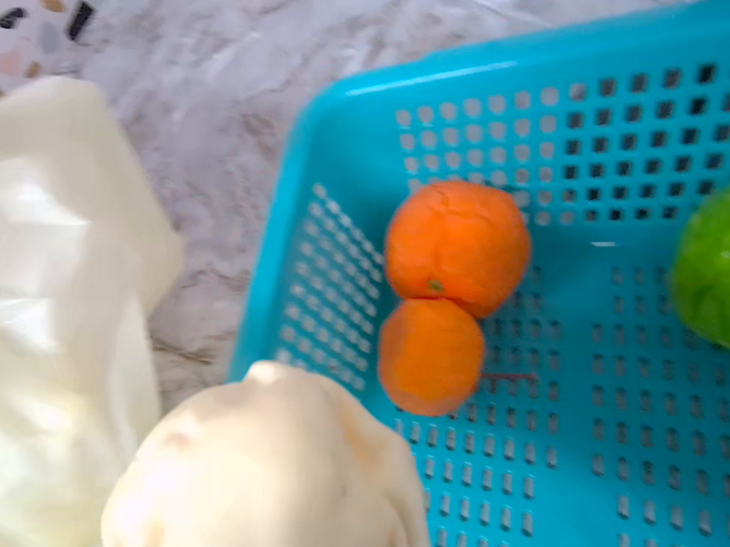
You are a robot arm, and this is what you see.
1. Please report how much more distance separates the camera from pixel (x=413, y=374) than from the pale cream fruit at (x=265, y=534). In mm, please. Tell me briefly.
Estimated 173 mm.
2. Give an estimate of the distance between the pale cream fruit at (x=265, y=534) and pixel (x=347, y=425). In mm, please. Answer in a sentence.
It's about 25 mm.
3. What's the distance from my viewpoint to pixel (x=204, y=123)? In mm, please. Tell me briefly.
Around 441 mm.
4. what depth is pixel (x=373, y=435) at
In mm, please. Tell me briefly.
91 mm, roughly.
